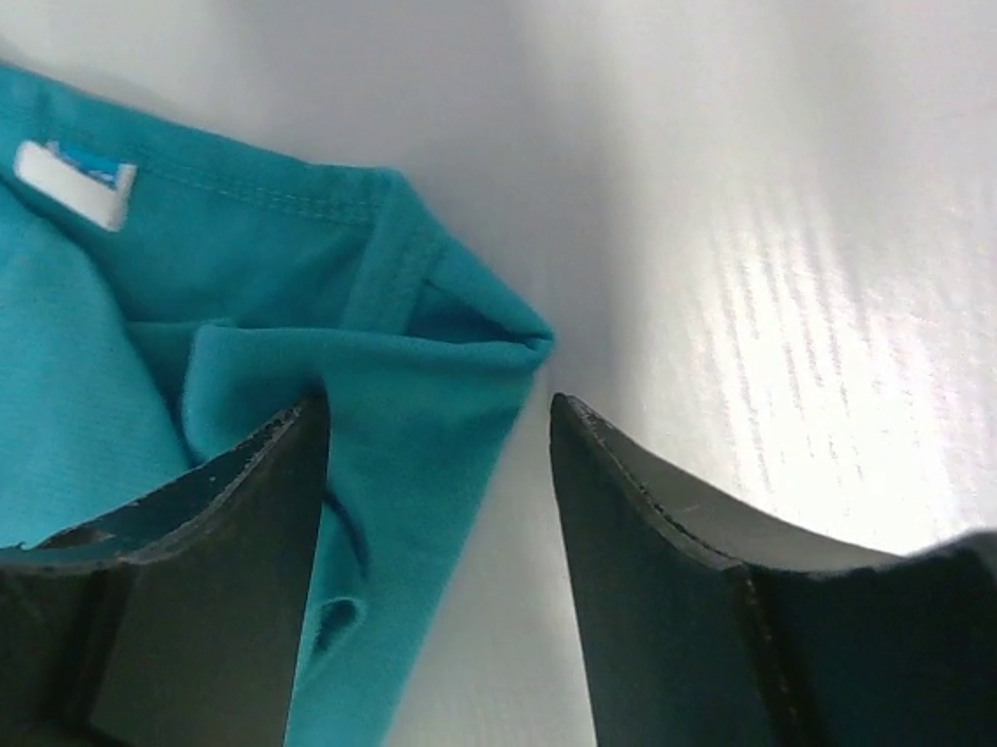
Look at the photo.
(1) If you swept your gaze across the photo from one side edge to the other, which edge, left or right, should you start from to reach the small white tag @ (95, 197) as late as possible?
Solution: Right
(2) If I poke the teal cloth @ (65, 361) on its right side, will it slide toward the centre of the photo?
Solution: No
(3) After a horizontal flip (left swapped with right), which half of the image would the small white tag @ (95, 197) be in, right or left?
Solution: Right
